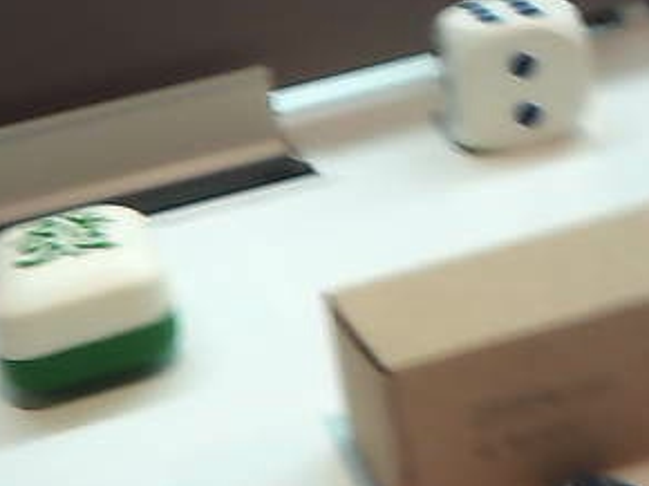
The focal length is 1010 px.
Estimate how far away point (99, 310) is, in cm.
46.0
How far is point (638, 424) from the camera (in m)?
0.360
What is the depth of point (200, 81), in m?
0.724
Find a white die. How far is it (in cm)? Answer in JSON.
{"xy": [515, 52], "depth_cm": 62.0}
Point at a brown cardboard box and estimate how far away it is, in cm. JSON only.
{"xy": [609, 343], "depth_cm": 34.7}
